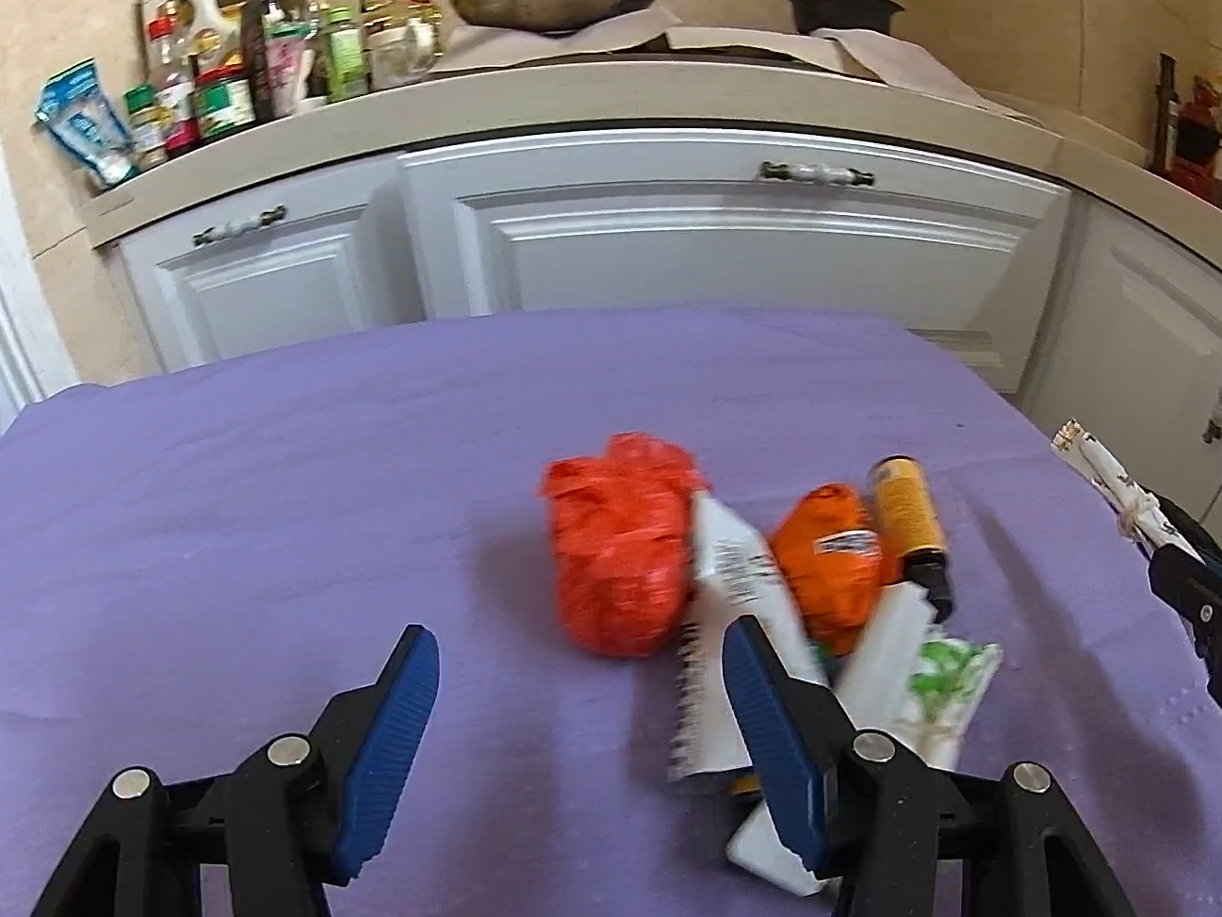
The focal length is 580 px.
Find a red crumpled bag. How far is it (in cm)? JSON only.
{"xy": [619, 555], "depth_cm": 16.0}
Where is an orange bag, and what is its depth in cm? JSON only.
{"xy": [831, 565], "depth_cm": 15.9}
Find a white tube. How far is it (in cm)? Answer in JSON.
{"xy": [736, 583], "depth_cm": 15.8}
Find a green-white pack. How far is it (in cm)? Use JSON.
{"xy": [948, 688], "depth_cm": 13.0}
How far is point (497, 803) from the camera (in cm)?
14.2
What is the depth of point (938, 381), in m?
0.288
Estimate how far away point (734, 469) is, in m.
0.240
